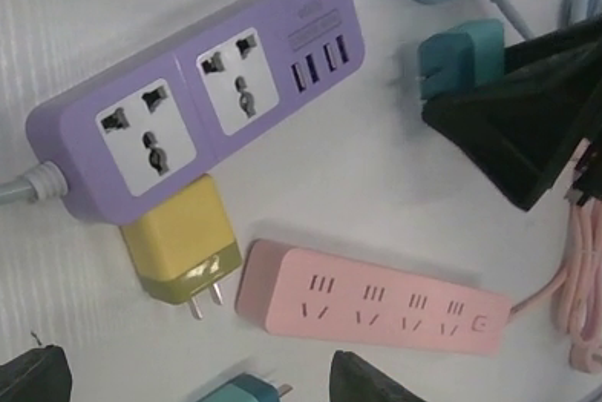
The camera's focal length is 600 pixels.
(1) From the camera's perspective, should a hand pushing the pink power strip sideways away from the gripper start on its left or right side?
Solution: left
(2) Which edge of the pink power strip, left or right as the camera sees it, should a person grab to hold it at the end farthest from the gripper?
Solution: right
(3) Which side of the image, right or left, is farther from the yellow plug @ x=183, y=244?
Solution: right
